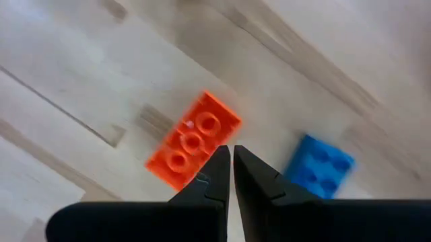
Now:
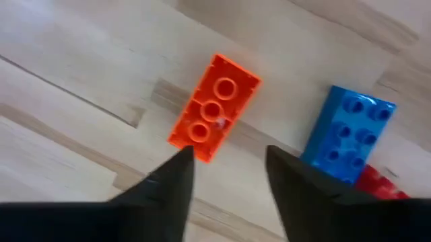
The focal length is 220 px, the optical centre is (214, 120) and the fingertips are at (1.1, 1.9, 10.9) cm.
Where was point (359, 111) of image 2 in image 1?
[325, 161]
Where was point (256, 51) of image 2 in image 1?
[242, 93]
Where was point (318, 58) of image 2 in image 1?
[294, 108]
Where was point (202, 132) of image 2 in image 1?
[180, 162]
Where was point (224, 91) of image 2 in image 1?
[206, 126]
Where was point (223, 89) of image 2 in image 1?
[206, 124]
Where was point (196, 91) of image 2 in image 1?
[180, 121]
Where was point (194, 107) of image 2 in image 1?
[177, 136]
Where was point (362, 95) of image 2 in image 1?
[329, 146]
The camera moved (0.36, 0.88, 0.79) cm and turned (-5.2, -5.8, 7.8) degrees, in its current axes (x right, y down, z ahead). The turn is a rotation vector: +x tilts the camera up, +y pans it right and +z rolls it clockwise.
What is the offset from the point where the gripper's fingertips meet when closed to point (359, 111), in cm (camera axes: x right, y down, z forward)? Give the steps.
In image 1: (325, 161)
Lens distortion: small
Without the rotation = (325, 161) rotated by (5.2, 5.8, -7.8) degrees = (357, 125)
Shift in y = 125 - 111 = 14 px
Pixels from centre = 125 - 120 = 5 px
Depth = (focal length * move down - pixels from centre * move ahead) / shift = (220 * 0.88 - 5 * 0.79) / 14 = (193.6 - 3.95) / 14 = 189.65 / 14 = 13.5 cm
Right of the camera = (x - centre x) * depth / focal length = (359 - 214) * 13.5 / 220 = 8.9 cm
Down from the camera = (y - centre y) * depth / focal length = (111 - 120) * 13.5 / 220 = -0.6 cm
Offset = (right, down, depth) - fingertips = (8.9, -0.6, 13.5) - (1.1, 1.9, 10.9) = (7.8, -2.5, 2.6) cm
Would closing now pinch that exact spot? no
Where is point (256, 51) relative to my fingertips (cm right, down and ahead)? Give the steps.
In image 1: (242, 93)
Lens distortion: small
Without the rotation = (242, 93) rotated by (5.2, 5.8, -7.8) degrees = (260, 67)
Shift in y = 67 - 51 = 16 px
Pixels from centre = 67 - 120 = -53 px
Depth = (focal length * move down - pixels from centre * move ahead) / shift = (220 * 0.88 - (-53) * 0.79) / 16 = (193.6 - (-41.87)) / 16 = 235.47 / 16 = 14.7 cm
Right of the camera = (x - centre x) * depth / focal length = (256 - 214) * 14.7 / 220 = 2.8 cm
Down from the camera = (y - centre y) * depth / focal length = (51 - 120) * 14.7 / 220 = -4.6 cm
Offset = (right, down, depth) - fingertips = (2.8, -4.6, 14.7) - (1.1, 1.9, 10.9) = (1.7, -6.5, 3.8) cm
Would closing now pinch that exact spot? no
